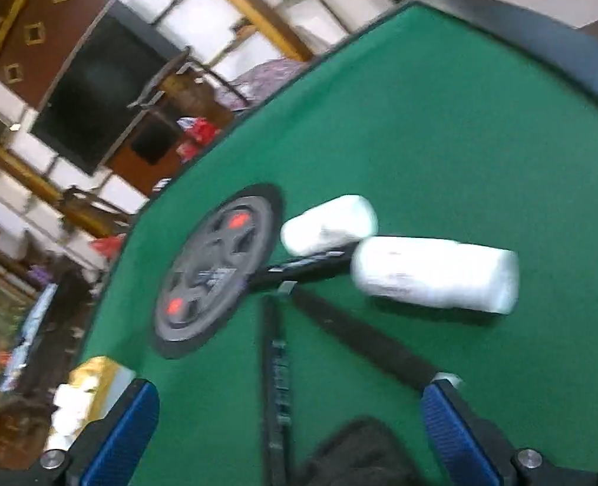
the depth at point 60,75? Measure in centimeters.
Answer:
188.5 centimeters
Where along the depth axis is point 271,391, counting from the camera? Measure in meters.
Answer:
0.205 meters
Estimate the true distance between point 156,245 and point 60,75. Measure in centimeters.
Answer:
222.1 centimeters
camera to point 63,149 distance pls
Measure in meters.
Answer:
2.243 meters
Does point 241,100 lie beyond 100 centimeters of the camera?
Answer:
yes
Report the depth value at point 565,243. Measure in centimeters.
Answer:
14.3 centimeters
